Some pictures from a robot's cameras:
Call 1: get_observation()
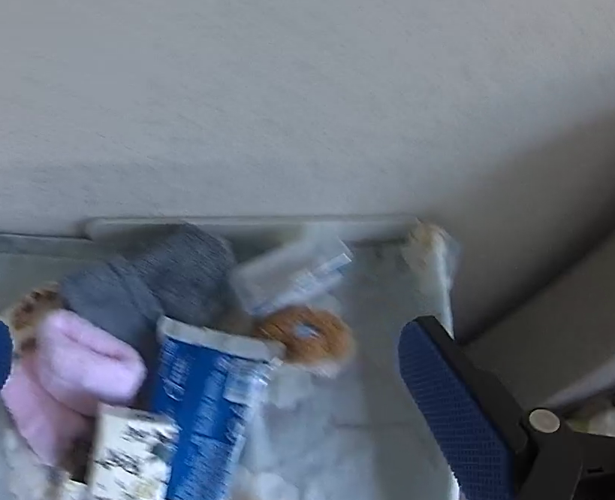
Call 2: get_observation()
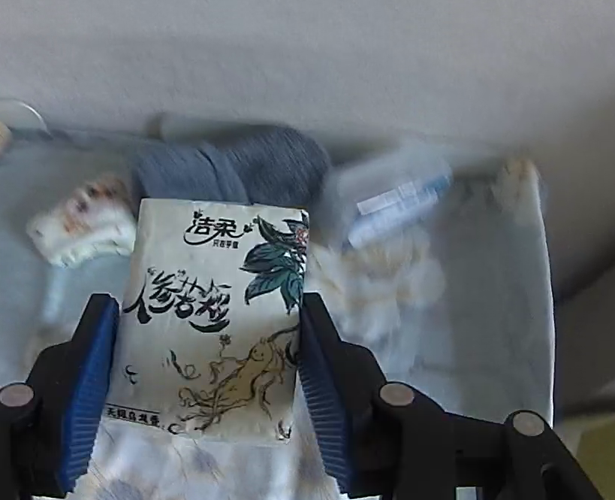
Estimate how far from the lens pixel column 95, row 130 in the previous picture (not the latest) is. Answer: 23.9 cm.
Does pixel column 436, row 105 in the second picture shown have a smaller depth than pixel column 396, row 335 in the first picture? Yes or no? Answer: Yes.
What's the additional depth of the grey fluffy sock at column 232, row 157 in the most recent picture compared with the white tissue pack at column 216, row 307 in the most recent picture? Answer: 16.1 cm.
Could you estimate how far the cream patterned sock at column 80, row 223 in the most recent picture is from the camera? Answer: 25.9 cm.
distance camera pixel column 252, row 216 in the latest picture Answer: 11.8 cm.
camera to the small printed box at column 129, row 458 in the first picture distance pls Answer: 25.8 cm.
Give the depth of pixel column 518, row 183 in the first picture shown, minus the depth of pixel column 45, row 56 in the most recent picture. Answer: 7.1 cm.
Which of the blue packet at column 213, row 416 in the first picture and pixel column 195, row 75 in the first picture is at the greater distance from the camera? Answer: The blue packet at column 213, row 416 in the first picture.
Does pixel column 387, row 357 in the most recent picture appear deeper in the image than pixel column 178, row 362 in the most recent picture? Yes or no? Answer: Yes.
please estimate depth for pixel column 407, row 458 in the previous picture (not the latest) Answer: 33.0 cm.
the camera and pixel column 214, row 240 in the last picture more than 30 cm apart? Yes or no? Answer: No.
